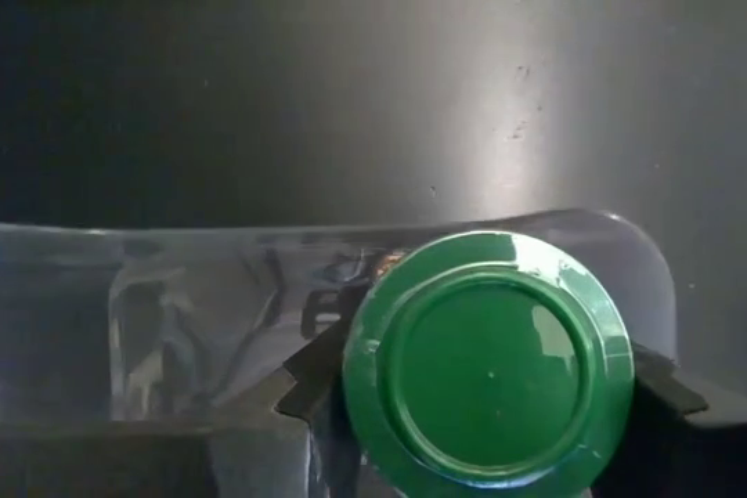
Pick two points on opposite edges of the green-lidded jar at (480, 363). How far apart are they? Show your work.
True span ≈ 4.7 cm
Opposite edges: (342, 363), (634, 363)
Span in the image = 634 − 342 = 292 px
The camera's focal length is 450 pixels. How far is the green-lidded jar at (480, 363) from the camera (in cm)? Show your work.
Distance from the camera = focal length × true span / span in the image = 450 × 4.7 / 292 = 7.2 cm
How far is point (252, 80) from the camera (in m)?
0.191
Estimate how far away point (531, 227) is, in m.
0.191
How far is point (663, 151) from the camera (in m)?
0.196
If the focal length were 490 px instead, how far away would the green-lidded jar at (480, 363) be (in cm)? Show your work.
Distance from the camera = focal length × true span / span in the image = 490 × 4.7 / 292 = 7.9 cm
